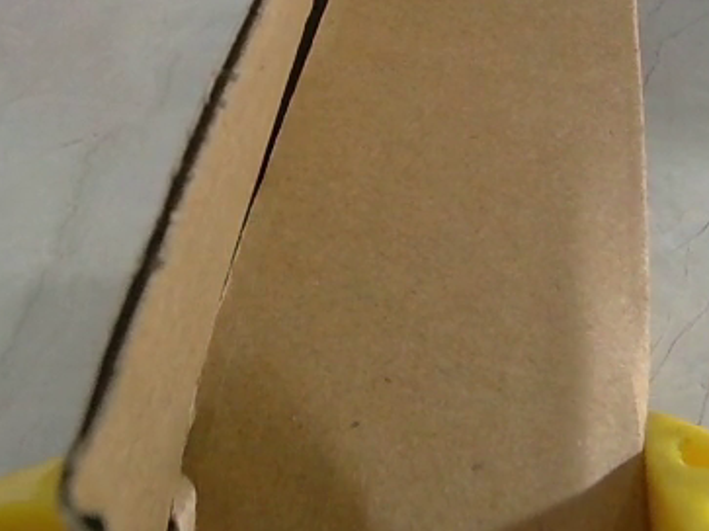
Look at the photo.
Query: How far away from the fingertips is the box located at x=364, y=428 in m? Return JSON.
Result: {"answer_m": 0.020}
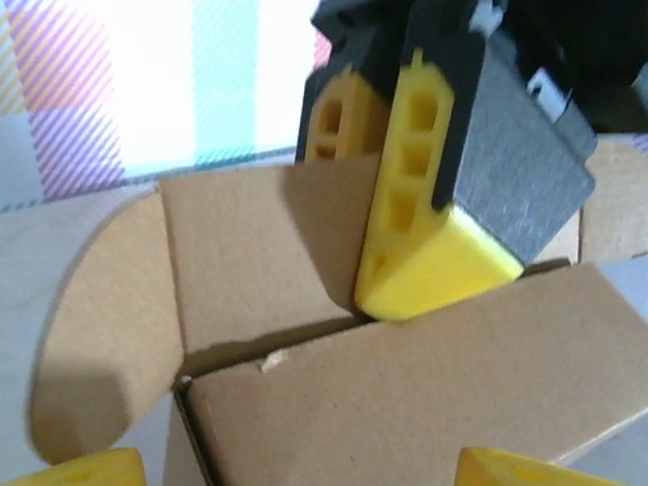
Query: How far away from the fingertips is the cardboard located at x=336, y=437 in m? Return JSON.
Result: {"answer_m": 0.027}
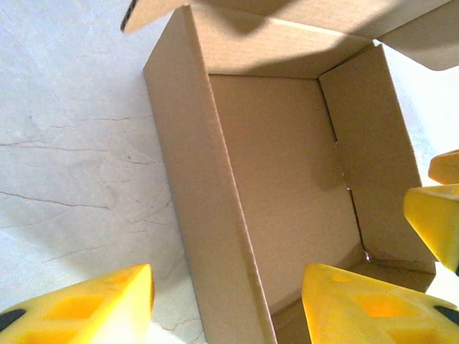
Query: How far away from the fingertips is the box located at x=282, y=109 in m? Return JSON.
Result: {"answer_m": 0.139}
